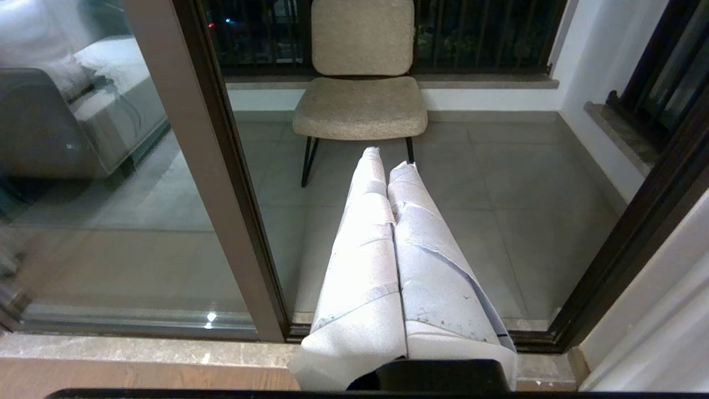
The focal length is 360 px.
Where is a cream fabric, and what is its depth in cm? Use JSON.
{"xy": [348, 110], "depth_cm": 176.8}
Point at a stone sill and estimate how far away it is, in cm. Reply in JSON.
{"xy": [483, 81], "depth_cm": 221.9}
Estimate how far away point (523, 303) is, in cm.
141.9
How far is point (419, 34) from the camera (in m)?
2.165
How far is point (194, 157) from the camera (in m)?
0.728
